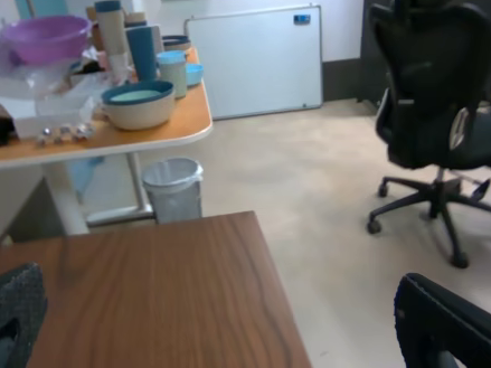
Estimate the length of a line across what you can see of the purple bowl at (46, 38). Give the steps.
Real span ~ 23.1 cm
Opposite edges: (11, 44), (87, 35)
Apparent span = sqrt((87 - 11)**2 + (44 - 35)**2) = 77 px
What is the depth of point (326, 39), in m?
2.97
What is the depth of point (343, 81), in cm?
311.8
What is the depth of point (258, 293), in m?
0.38
